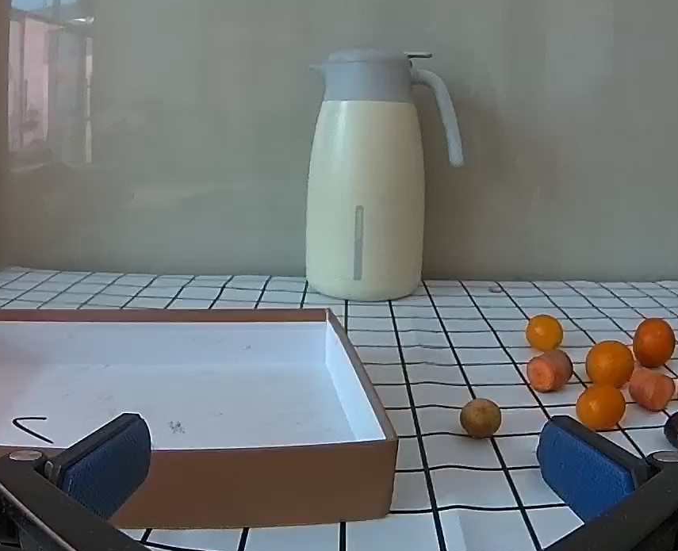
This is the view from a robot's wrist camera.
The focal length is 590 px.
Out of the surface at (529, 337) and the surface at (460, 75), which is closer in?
The surface at (529, 337) is nearer.
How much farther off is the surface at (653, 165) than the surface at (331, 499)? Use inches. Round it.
I'd say 18 in.
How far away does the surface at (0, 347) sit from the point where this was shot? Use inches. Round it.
The depth is 17 in.
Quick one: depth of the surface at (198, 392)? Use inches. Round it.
The surface at (198, 392) sits about 16 in away.
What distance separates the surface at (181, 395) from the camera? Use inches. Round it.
Around 16 in.
